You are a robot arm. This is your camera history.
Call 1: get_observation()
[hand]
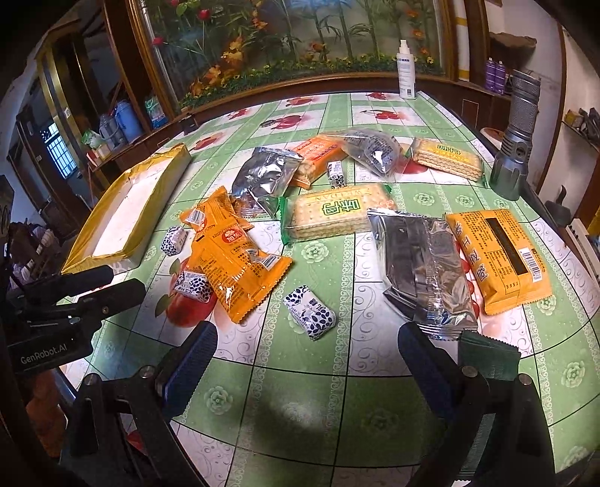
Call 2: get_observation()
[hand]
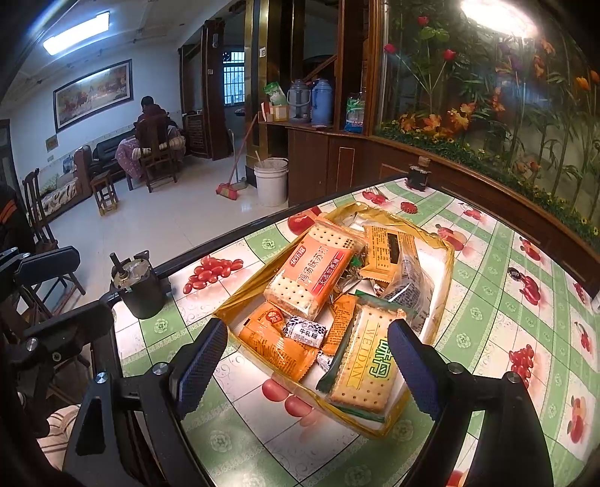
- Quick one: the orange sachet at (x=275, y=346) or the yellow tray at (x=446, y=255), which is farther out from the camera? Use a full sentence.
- For the yellow tray at (x=446, y=255) versus the orange sachet at (x=275, y=346), the deeper object is the yellow tray.
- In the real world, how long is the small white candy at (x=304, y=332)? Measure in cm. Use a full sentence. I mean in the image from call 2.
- The longest side of the small white candy at (x=304, y=332) is approximately 3.6 centimetres.
